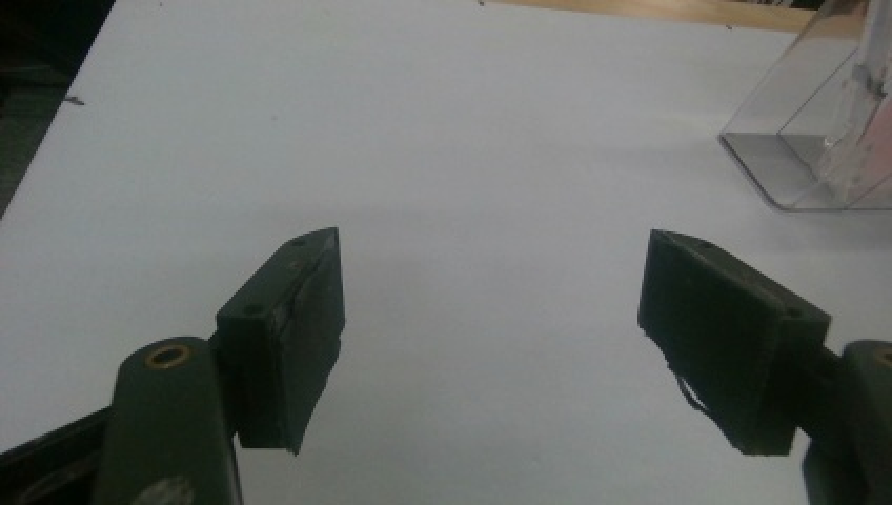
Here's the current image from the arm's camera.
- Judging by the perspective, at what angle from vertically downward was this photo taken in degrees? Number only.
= 38
